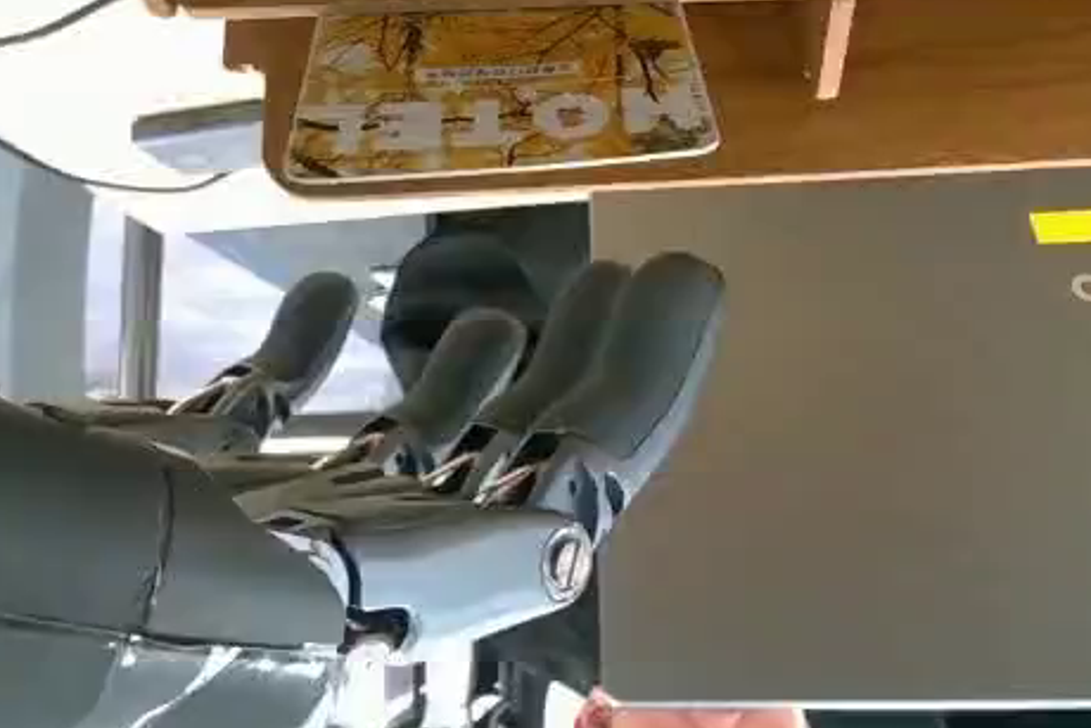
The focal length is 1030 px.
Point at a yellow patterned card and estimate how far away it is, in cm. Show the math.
Location: (444, 91)
Opposite edges: (299, 101), (704, 82)
Size in pixels = √((704 − 299)² + (101 − 82)²) = 405 px
Real size ≈ 5.3 cm
Distance from the camera = focal length × real size ÷ size in pixels = 1030 × 5.3 ÷ 405 = 13.5 cm
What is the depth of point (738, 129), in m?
0.170
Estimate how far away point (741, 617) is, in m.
0.269
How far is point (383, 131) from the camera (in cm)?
13.1
